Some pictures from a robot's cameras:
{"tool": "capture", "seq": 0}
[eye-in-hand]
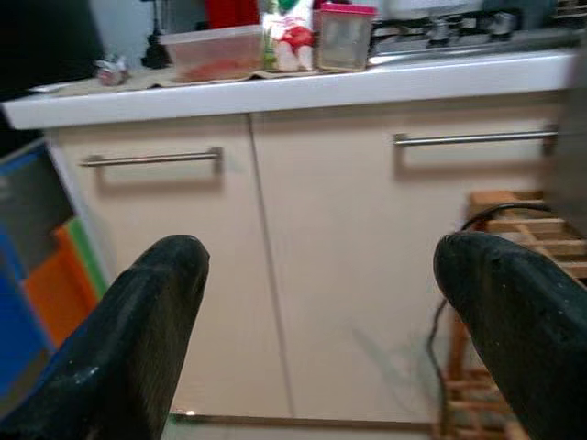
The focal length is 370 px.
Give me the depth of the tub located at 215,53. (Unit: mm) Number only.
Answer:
484
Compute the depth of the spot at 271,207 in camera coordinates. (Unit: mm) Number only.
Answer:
544
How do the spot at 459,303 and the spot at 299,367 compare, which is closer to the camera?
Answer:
spot at 459,303
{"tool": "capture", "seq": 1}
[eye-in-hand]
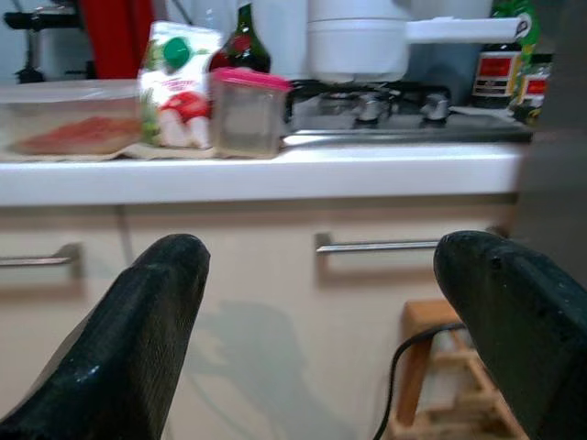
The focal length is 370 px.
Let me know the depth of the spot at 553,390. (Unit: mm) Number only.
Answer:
64
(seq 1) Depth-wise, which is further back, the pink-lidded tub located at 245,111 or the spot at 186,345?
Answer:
pink-lidded tub located at 245,111
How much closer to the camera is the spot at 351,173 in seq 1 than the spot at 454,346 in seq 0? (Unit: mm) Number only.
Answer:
247
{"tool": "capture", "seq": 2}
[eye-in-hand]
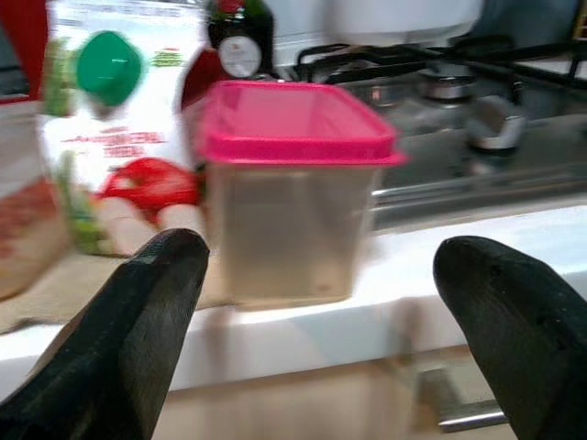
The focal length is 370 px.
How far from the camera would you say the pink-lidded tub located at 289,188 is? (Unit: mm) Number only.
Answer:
129
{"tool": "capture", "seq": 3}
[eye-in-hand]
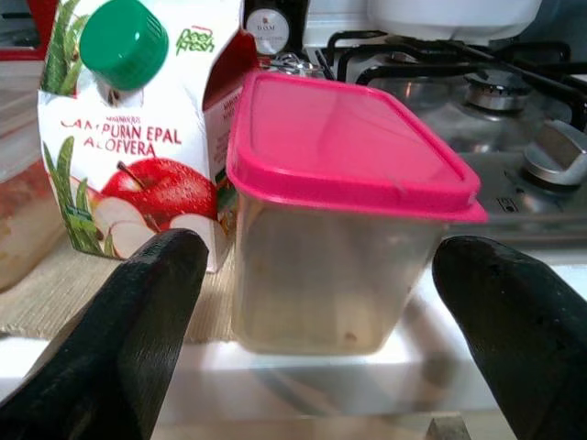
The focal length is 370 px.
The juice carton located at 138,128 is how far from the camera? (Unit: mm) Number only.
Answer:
130
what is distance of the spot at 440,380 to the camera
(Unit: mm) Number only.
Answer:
129
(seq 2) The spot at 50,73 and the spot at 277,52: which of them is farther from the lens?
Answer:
spot at 277,52
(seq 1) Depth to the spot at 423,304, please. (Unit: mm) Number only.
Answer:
401
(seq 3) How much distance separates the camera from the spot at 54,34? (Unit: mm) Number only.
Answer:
136
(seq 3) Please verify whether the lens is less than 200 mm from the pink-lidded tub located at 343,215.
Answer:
Yes
